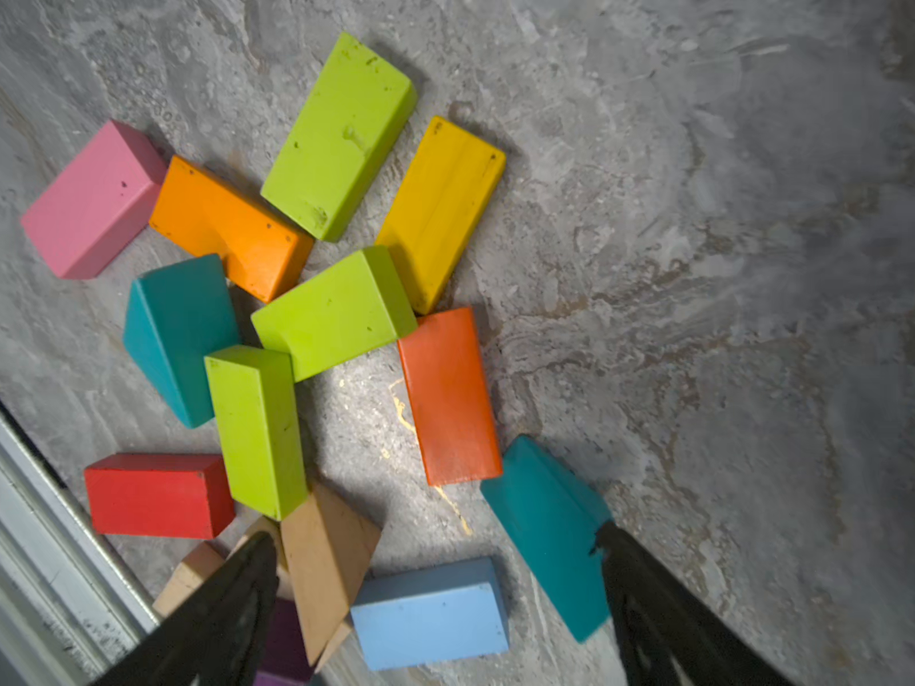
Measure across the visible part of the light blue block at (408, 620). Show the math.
Physical span: about 6.2 cm
Edge pixels: (355, 631), (502, 602)
Apparent span = sqrt((502 - 355)^2 + (631 - 602)^2) = 150 px
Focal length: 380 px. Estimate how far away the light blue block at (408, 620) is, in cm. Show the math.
Distance = focal length * physical span / apparent span = 380 * 6.2 / 150 = 15.7 cm
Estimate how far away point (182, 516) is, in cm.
16.3
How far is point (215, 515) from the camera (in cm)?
16.4
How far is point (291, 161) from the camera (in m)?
0.141
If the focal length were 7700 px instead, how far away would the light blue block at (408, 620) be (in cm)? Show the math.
Distance = focal length * physical span / apparent span = 7700 * 6.2 / 150 = 318.3 cm
